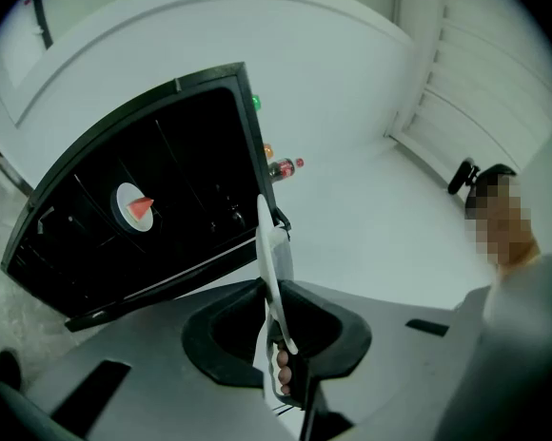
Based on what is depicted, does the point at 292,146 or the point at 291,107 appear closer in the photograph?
the point at 291,107

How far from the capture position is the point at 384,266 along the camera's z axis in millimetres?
705

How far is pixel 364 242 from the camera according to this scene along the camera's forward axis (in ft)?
2.518

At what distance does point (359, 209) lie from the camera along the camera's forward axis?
2.834ft

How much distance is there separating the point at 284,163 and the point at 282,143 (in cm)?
43.0

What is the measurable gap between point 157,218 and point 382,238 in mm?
1148

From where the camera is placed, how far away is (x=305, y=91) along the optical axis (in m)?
0.551

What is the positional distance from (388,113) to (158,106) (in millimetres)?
1733

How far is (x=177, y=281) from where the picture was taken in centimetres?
32.4

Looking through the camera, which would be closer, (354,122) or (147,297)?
(147,297)

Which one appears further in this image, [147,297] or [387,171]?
[387,171]

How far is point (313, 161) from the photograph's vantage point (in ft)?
3.247

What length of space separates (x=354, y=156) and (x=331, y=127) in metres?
0.411

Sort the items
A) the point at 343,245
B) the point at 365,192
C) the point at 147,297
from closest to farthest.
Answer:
the point at 147,297 → the point at 343,245 → the point at 365,192

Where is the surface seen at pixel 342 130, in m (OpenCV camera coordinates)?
(0.487, -0.647, 0.885)

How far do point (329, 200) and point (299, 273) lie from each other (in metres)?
0.496

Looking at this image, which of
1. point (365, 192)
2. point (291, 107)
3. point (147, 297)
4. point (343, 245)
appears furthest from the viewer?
point (365, 192)

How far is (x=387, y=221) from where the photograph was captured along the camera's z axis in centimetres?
82.7

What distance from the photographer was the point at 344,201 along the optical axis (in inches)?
34.89

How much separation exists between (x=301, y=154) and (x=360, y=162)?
1.897 ft

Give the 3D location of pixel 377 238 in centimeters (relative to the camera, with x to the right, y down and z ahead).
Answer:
(61.7, 11.4, 78.0)

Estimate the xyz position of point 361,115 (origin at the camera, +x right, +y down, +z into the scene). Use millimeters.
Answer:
(656, -787, 844)

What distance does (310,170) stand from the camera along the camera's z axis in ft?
3.259
